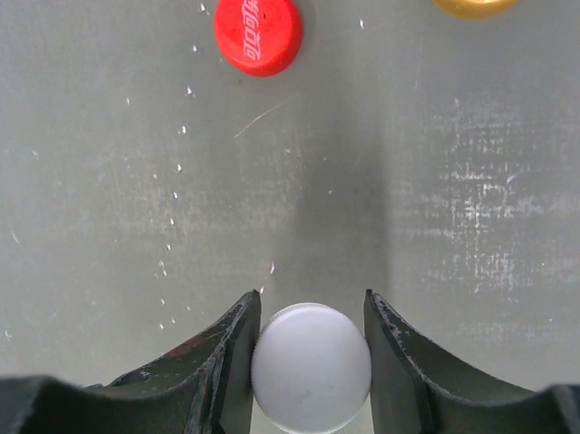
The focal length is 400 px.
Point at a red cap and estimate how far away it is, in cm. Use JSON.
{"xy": [258, 33], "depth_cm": 13.5}
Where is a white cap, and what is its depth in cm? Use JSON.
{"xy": [310, 366], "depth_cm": 11.5}
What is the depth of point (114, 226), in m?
0.174
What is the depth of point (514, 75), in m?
0.139
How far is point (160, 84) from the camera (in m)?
0.155
